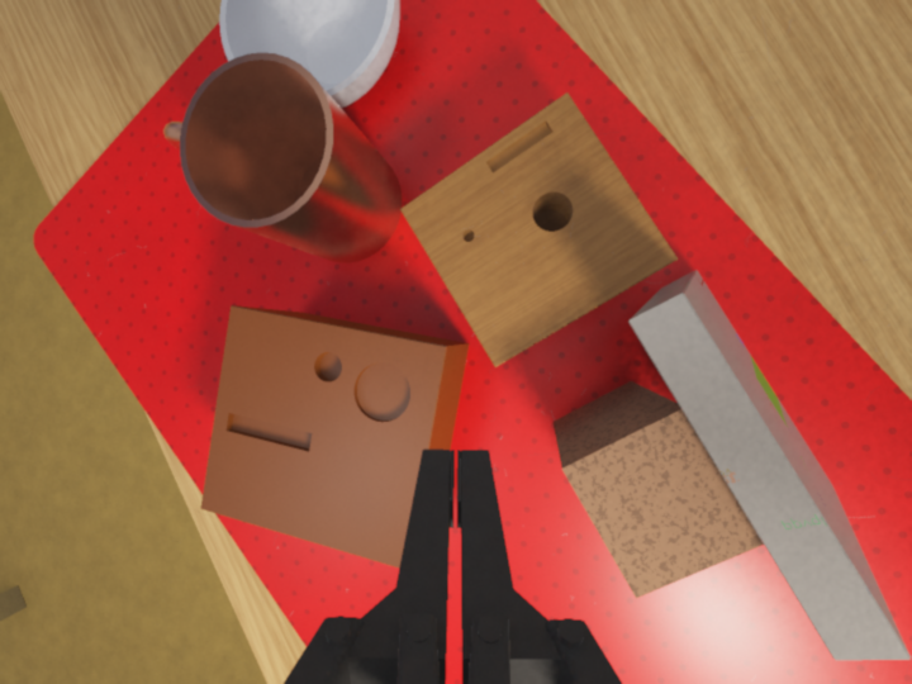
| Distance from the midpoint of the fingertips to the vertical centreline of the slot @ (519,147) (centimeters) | 13.0 |
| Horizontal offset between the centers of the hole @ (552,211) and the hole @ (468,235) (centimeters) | 4.0 |
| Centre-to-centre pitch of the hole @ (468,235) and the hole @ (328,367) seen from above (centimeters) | 9.0 |
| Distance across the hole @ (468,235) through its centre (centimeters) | 0.6 |
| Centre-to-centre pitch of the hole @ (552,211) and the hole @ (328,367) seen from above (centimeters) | 12.6 |
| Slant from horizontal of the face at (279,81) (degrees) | 90 |
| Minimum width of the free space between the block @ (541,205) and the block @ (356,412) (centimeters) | 1.1 |
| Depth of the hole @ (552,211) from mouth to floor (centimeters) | 2.9 |
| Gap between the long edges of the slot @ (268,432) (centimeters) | 0.9 |
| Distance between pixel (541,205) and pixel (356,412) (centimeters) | 13.6 |
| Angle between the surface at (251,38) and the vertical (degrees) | 29 |
